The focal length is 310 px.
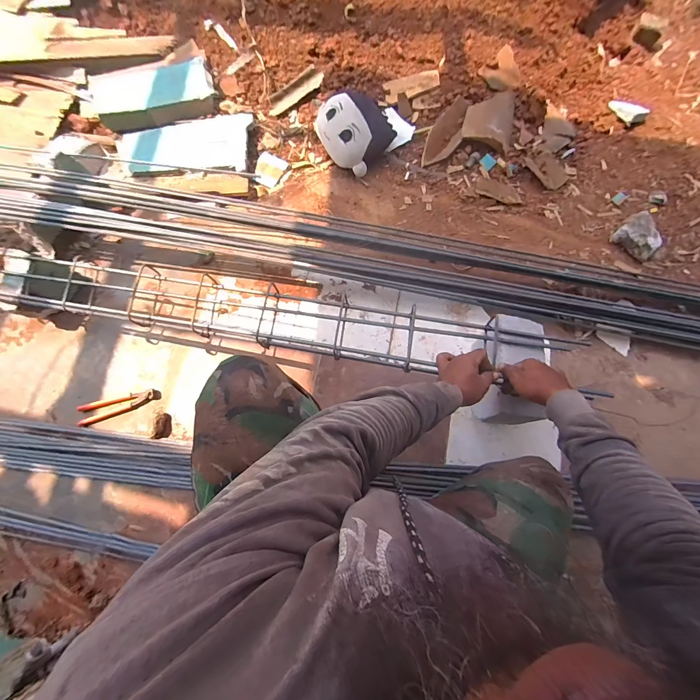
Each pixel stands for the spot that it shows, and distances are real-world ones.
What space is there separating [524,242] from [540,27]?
0.824 meters

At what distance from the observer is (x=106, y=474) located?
0.844m

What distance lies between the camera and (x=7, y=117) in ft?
4.003

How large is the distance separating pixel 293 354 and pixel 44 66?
1.660m

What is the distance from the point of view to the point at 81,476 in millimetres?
850

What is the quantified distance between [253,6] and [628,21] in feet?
4.977

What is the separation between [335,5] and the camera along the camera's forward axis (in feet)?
4.001

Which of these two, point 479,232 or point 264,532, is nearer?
point 264,532

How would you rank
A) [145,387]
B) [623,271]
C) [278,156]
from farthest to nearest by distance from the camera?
1. [278,156]
2. [623,271]
3. [145,387]

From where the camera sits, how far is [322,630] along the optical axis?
0.475ft

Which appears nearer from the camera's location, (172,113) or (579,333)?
(579,333)

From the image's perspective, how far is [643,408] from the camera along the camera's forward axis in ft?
3.038

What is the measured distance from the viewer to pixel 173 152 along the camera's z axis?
1121 millimetres

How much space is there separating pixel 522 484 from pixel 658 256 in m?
1.062

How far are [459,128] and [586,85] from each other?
52.8 centimetres

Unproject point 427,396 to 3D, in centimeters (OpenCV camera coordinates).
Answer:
(12.4, 7.5, 49.3)

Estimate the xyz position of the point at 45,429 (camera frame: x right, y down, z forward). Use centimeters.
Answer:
(-87.5, 22.8, 88.7)

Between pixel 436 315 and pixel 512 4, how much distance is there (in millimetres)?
1182

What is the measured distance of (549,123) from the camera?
111.1 centimetres

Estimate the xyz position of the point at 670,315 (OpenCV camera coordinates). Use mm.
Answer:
(1049, -113, 1010)

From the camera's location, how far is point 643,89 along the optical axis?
1.166 m

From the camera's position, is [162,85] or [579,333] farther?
[162,85]

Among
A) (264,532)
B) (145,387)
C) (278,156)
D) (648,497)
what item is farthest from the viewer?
(278,156)
